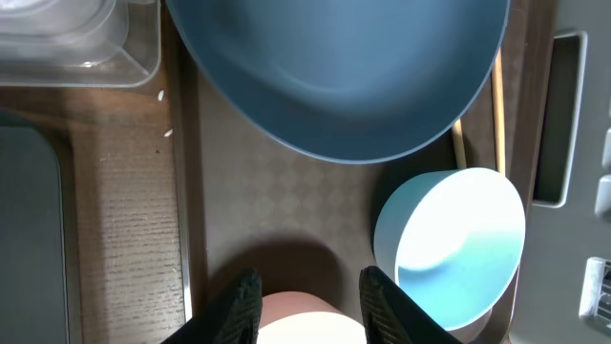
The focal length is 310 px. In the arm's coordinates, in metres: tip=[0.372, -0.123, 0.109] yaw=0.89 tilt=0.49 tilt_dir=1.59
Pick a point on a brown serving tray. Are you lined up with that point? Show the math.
Brown serving tray: at (279, 208)
Where the gripper would land: (239, 200)
Offset right in the image ≈ 0.027 m
Offset up in the image ≈ -0.008 m
Image right, in the arm's axes = (cos(yaw), sin(yaw)) = (cos(0.89), sin(0.89)) = (0.629, 0.777)
Image up, in the arm's axes = (-sin(yaw), cos(yaw)) = (-0.777, 0.629)
Move = offset right × image right + offset up × image up = 0.027 × (0.629, 0.777) + (-0.008) × (-0.777, 0.629) = (0.023, 0.016) m
Goal = tip + move = (0.372, -0.123) + (0.023, 0.016) = (0.395, -0.107) m
Distance to move = √(0.023² + 0.016²) = 0.028 m
Lined up (within 0.02 m)? 0.028 ≥ 0.02, so no
